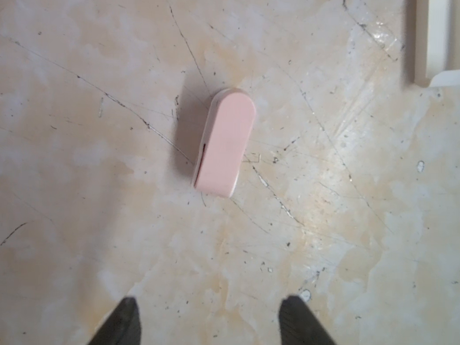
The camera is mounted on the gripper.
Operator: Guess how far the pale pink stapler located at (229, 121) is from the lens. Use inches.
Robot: approx. 6.7 in
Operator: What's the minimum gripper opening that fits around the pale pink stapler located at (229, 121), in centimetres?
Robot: approx. 2.6 cm
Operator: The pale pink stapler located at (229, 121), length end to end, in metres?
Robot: approx. 0.061 m
